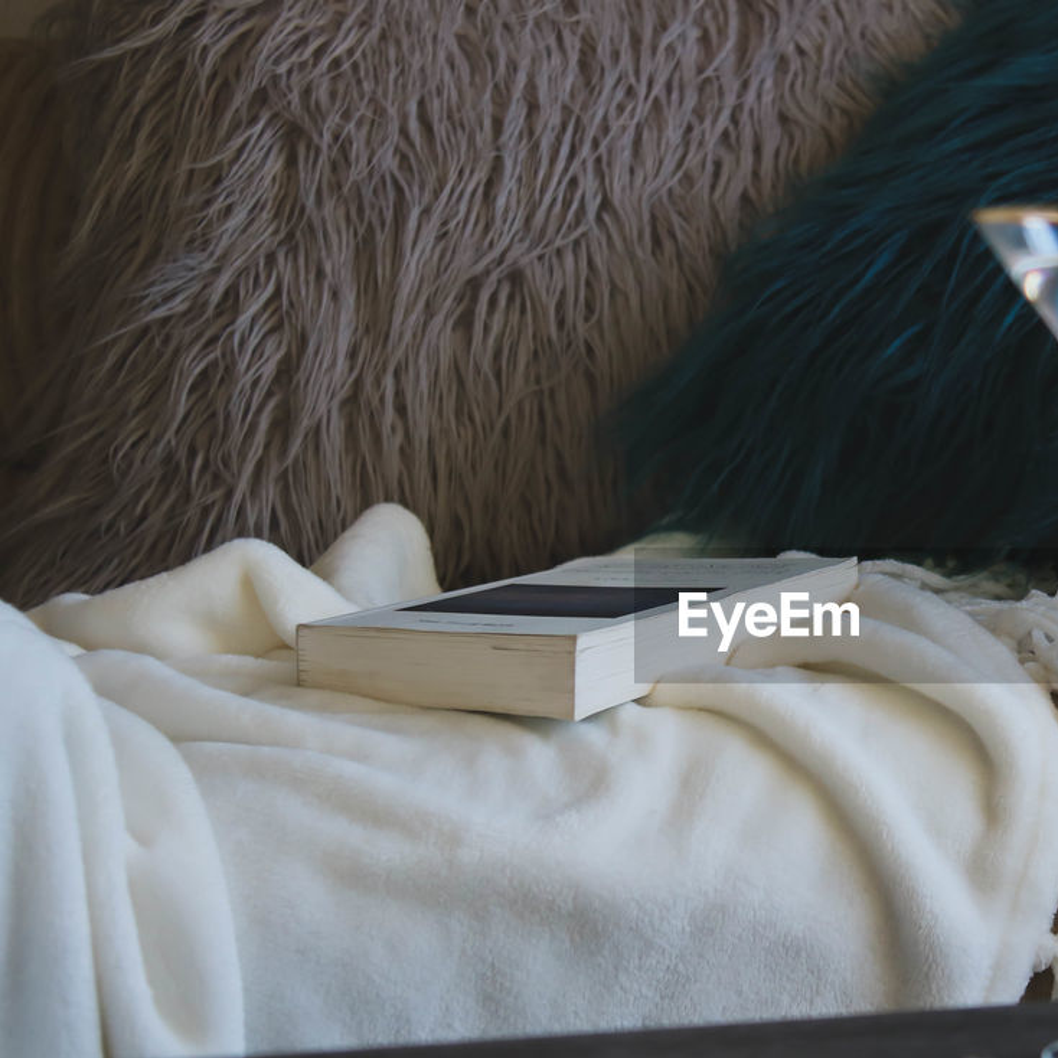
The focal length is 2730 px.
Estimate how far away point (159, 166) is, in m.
1.096
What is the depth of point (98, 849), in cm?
74.0
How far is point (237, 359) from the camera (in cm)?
106.4
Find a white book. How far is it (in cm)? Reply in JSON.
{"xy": [568, 633], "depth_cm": 81.9}
